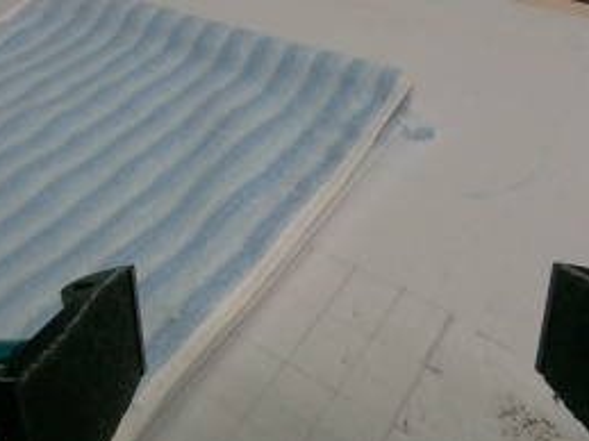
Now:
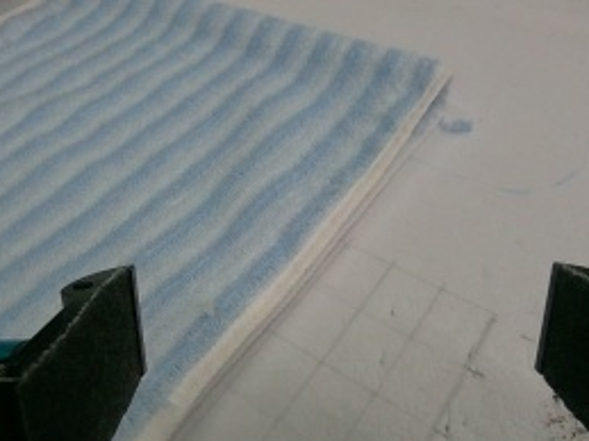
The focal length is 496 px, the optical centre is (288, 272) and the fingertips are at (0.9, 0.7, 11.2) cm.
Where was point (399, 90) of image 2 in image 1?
[363, 99]
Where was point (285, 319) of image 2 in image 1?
[251, 321]
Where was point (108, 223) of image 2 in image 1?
[78, 232]
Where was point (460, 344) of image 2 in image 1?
[419, 342]
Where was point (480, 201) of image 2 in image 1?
[441, 204]
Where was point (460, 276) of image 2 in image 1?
[420, 277]
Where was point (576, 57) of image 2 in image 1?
[534, 66]
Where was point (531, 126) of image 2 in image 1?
[490, 132]
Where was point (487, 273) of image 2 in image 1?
[447, 274]
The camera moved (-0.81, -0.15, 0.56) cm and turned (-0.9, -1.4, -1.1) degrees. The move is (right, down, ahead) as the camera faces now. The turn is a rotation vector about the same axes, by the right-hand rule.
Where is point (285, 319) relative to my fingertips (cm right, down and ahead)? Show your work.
In image 1: (251, 321)
Lens distortion: small
Corrected for the turn = (251, 321) rotated by (0.9, 1.4, 1.1) degrees = (262, 312)
Parallax in x = 262 − 285 = -23 px
Pixels from centre = 262 − 288 = -26 px
Depth = (focal length × move right − pixels from centre × move ahead) ÷ parallax = (496 × (-0.81) − (-26) × 0.56) ÷ (-23) = (-401.76 − (-14.56)) ÷ (-23) = -387.2 ÷ (-23) = 16.8 cm
Right of the camera = (x − centre x) × depth ÷ focal length = (285 − 288) × 16.8 ÷ 496 = -0.1 cm
Down from the camera = (y − centre y) × depth ÷ focal length = (319 − 272) × 16.8 ÷ 496 = 1.6 cm
Offset = (right, down, depth) − fingertips = (-0.1, 1.6, 16.8) − (0.9, 0.7, 11.2) = (-1.0, 0.9, 5.6) cm
Is that point where the fingertips would close? no
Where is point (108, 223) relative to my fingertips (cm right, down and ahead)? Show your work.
In image 1: (78, 232)
Lens distortion: small
Corrected for the turn = (78, 232) rotated by (0.9, 1.4, 1.1) degrees = (93, 221)
Parallax in x = 93 − 108 = -15 px
Pixels from centre = 93 − 288 = -195 px
Depth = (focal length × move right − pixels from centre × move ahead) ÷ parallax = (496 × (-0.81) − (-195) × 0.56) ÷ (-15) = (-401.76 − (-109.2)) ÷ (-15) = -292.56 ÷ (-15) = 19.5 cm
Right of the camera = (x − centre x) × depth ÷ focal length = (108 − 288) × 19.5 ÷ 496 = -7.1 cm
Down from the camera = (y − centre y) × depth ÷ focal length = (223 − 272) × 19.5 ÷ 496 = -1.9 cm
Offset = (right, down, depth) − fingertips = (-7.1, -1.9, 19.5) − (0.9, 0.7, 11.2) = (-8.0, -2.6, 8.3) cm
Is that point where the fingertips would close? no
